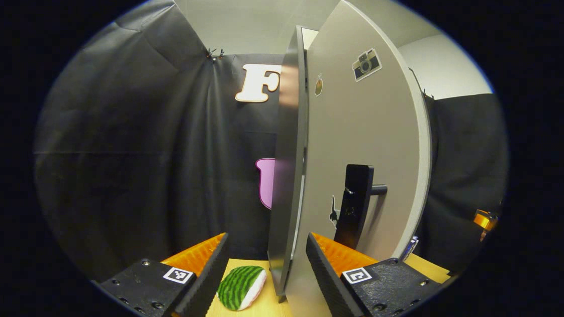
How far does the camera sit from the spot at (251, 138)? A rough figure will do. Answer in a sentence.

The depth of the spot at (251, 138) is 78cm.

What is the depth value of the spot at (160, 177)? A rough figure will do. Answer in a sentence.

The spot at (160, 177) is at a depth of 39cm.

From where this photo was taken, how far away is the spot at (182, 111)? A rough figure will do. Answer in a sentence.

From where the picture was taken, the spot at (182, 111) is about 50cm away.

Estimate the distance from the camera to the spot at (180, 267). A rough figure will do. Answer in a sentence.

From the lens, the spot at (180, 267) is about 6cm away.

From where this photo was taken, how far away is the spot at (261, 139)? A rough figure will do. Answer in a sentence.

In this image, the depth of the spot at (261, 139) is roughly 79cm.

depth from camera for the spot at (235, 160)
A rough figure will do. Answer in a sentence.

The spot at (235, 160) is at a depth of 76cm.

